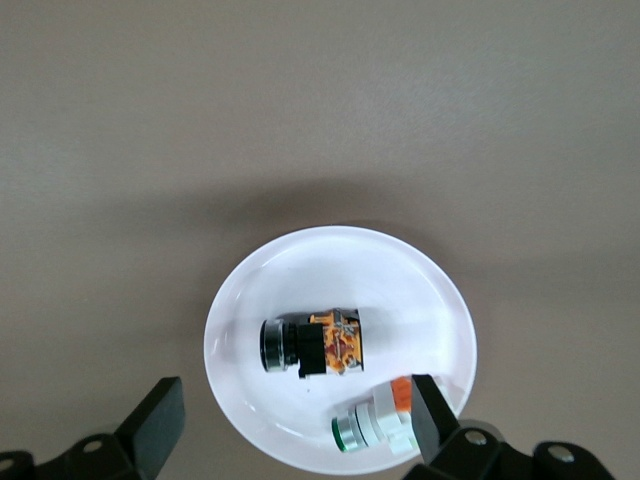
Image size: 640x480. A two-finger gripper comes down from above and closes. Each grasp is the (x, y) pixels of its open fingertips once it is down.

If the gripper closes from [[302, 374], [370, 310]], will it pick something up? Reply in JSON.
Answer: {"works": true}

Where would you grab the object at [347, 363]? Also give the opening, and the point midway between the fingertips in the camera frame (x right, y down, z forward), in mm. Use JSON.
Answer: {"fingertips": [[297, 294], [303, 381]], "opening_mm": 68, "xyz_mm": [-16, 70, 279]}

